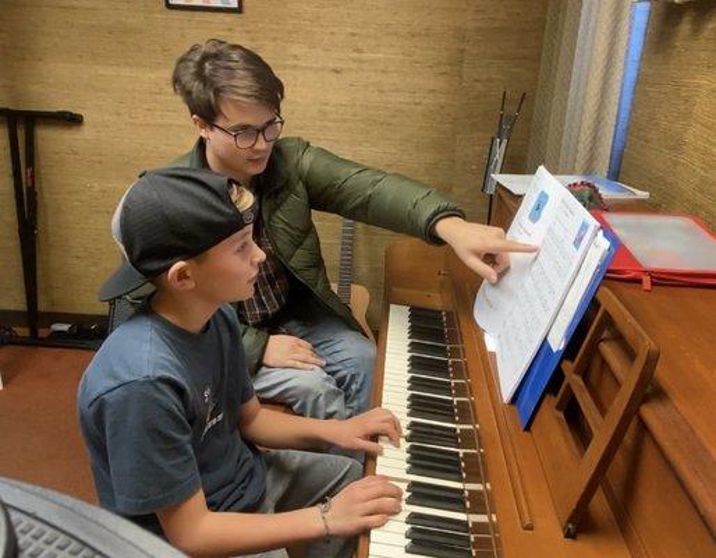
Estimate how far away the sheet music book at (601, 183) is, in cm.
159.2
